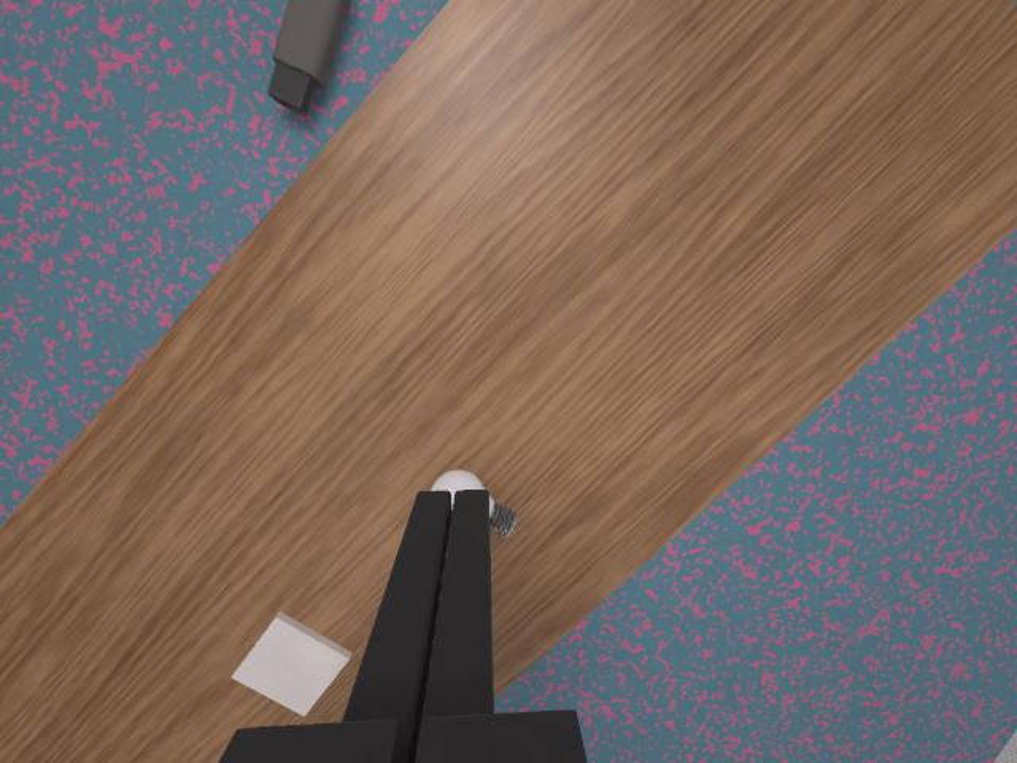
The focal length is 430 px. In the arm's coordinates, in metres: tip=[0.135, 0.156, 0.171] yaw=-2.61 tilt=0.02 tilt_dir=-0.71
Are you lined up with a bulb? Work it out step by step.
Bulb: at (466, 480)
Spot straight below the gripper: (466, 433)
Offset right in the picture ≈ 0.000 m
Offset up in the picture ≈ -0.017 m
Picture right, in the arm's axes = (cos(yaw), sin(yaw)) = (cos(-2.61), sin(-2.61)) = (-0.862, -0.507)
Picture up, in the arm's axes = (-sin(yaw), cos(yaw)) = (0.507, -0.862)
Move = offset right × picture right + offset up × picture up = 0.000 × (-0.862, -0.507) + (-0.017) × (0.507, -0.862) = (-0.009, 0.015) m
New position = tip + move = (0.135, 0.156) + (-0.009, 0.015) = (0.126, 0.171) m
Distance to move = √((-0.009)² + 0.015²) = 0.017 m
Lined up (within 0.02 m)? 0.017 < 0.02, so yes
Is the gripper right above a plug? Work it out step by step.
Plug: at (305, 50)
Spot straight below the gripper: (466, 433)
Offset right in the picture ≈ -0.060 m
Offset up in the picture ≈ 0.165 m
Picture right, in the arm's axes = (cos(yaw), sin(yaw)) = (cos(-2.61), sin(-2.61)) = (-0.862, -0.507)
Picture up, in the arm's axes = (-sin(yaw), cos(yaw)) = (0.507, -0.862)
Move = offset right × picture right + offset up × picture up = -0.060 × (-0.862, -0.507) + 0.165 × (0.507, -0.862) = (0.135, -0.112) m
New position = tip + move = (0.135, 0.156) + (0.135, -0.112) = (0.270, 0.044) m
Distance to move = √(0.135² + (-0.112)²) = 0.175 m
Lined up (within 0.02 m)? 0.175 ≥ 0.02, so no
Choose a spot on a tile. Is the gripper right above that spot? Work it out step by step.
Tile: at (291, 665)
Spot straight below the gripper: (466, 433)
Offset right in the picture ≈ -0.098 m
Offset up in the picture ≈ -0.130 m
Picture right, in the arm's axes = (cos(yaw), sin(yaw)) = (cos(-2.61), sin(-2.61)) = (-0.862, -0.507)
Picture up, in the arm's axes = (-sin(yaw), cos(yaw)) = (0.507, -0.862)
Move = offset right × picture right + offset up × picture up = -0.098 × (-0.862, -0.507) + (-0.130) × (0.507, -0.862) = (0.019, 0.162) m
New position = tip + move = (0.135, 0.156) + (0.019, 0.162) = (0.154, 0.318) m
Distance to move = √(0.019² + 0.162²) = 0.163 m
Lined up (within 0.02 m)? 0.163 ≥ 0.02, so no
